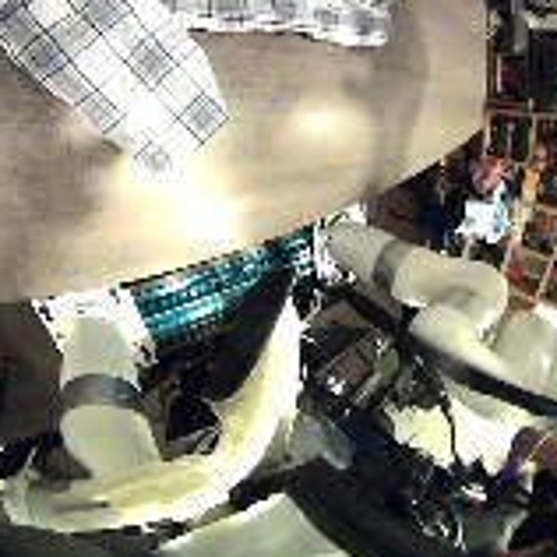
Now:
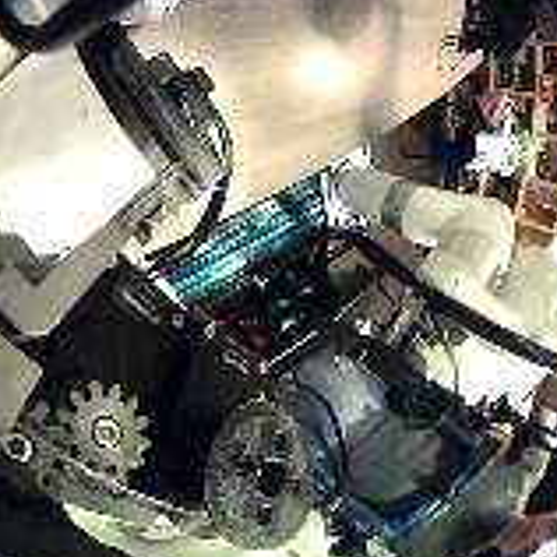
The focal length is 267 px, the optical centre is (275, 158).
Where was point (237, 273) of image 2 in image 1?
[216, 314]
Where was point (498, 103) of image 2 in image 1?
[490, 171]
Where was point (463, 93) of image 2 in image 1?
[455, 160]
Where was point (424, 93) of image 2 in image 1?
[430, 151]
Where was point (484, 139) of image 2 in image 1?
[474, 205]
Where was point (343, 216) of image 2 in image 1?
[332, 270]
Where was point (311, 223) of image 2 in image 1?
[300, 273]
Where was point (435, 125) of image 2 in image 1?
[426, 189]
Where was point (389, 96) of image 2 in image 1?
[395, 152]
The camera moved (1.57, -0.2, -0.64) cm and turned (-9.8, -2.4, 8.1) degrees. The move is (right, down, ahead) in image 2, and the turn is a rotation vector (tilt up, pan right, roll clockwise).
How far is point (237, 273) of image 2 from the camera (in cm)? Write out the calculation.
Same point in image 1: (216, 314)
Lens distortion: too large to triangulate
Depth by eye: about 45.8 cm
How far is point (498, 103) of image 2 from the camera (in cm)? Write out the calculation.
Same point in image 1: (490, 171)
Lens distortion: too large to triangulate
Depth by eye: about 127.9 cm
